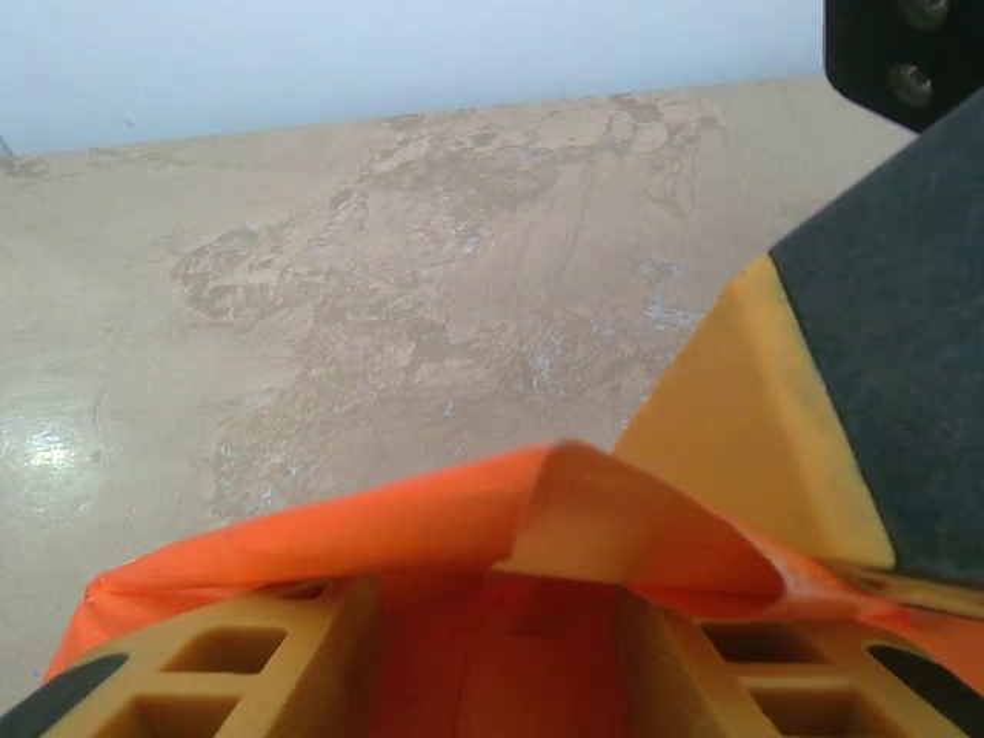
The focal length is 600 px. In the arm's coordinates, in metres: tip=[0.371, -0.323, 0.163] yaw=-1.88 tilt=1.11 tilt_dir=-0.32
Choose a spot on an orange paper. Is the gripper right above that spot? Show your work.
Orange paper: at (446, 515)
Where the gripper would land: (490, 583)
Gap right in the picture: about -0.005 m
Gap up in the picture: about -0.005 m, after correcting for the viewing angle (in raw pixels, the point is above the landing spot)
Picture right, in the arm's axes = (cos(yaw), sin(yaw)) = (cos(-1.88), sin(-1.88)) = (-0.304, -0.953)
Picture up, in the arm's axes = (-sin(yaw), cos(yaw)) = (0.953, -0.304)
Move = gap right * picture right + gap up * picture up = -0.005 * (-0.304, -0.953) + (-0.005) * (0.953, -0.304) = (-0.003, 0.006) m
New position = tip + move = (0.371, -0.323) + (-0.003, 0.006) = (0.368, -0.317) m
Distance to move = sqrt((-0.003)^2 + 0.006^2) = 0.007 m
Lined up (within 0.02 m)? 0.007 < 0.02, so yes
